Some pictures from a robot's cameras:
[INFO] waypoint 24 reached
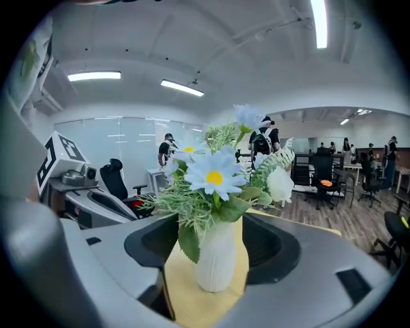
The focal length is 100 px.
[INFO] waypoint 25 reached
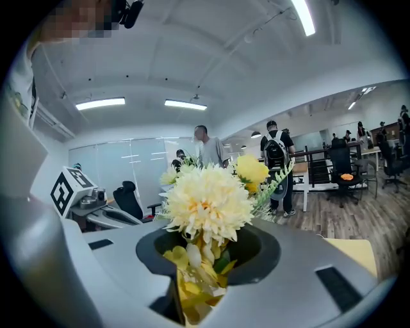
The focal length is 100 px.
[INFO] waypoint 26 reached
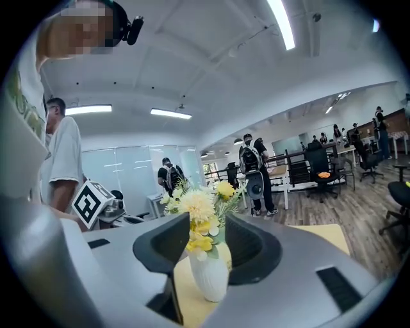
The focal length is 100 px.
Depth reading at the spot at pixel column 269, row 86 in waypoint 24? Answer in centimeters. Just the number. 226
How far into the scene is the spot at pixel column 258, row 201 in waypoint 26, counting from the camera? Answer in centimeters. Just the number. 180
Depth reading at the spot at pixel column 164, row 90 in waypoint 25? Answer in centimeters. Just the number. 255
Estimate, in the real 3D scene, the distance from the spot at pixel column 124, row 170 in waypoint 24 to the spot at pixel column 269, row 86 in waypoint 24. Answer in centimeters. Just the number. 523
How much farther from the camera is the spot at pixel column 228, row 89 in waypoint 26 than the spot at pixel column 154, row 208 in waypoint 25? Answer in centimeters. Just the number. 162
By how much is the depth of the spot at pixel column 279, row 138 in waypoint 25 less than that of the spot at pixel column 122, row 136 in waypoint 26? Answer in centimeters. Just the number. 135
